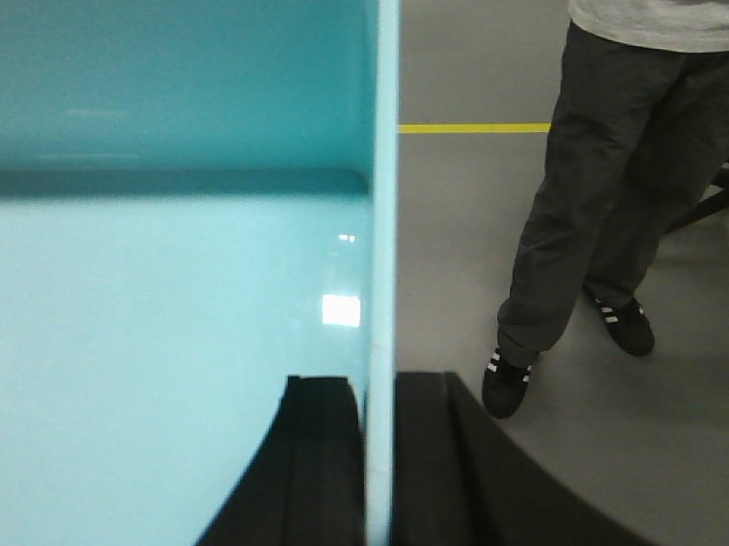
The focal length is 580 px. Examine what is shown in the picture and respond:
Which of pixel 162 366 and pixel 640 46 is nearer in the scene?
pixel 162 366

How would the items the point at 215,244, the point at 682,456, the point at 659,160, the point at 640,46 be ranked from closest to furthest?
the point at 215,244 → the point at 640,46 → the point at 659,160 → the point at 682,456

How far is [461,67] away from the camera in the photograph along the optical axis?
7.398 ft

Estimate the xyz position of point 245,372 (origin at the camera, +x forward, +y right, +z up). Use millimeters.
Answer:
(202, -41, -34)

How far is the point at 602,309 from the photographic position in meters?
1.430

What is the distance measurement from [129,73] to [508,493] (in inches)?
7.76

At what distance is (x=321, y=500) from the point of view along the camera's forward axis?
79mm

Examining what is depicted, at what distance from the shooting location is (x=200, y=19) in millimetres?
193

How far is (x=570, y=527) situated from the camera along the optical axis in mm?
67

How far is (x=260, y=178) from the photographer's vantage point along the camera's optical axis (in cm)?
24.3

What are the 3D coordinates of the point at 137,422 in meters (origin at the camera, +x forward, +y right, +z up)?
(0.193, -0.075, -0.049)

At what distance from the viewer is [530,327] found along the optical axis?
1201 mm

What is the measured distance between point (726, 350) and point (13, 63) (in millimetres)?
1537

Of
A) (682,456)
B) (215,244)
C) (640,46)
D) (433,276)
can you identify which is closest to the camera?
(215,244)

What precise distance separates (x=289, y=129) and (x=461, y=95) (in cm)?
200.9

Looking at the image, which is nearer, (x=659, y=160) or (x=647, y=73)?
(x=647, y=73)

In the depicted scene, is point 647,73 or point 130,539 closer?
point 130,539

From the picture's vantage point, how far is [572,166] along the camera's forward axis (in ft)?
3.153

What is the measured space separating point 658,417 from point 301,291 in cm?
128.8

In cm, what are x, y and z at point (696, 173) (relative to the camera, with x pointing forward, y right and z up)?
(99.5, 57.0, 17.1)

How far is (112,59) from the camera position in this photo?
203 mm

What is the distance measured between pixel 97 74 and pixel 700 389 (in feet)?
4.701

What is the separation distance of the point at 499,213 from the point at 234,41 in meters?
1.553
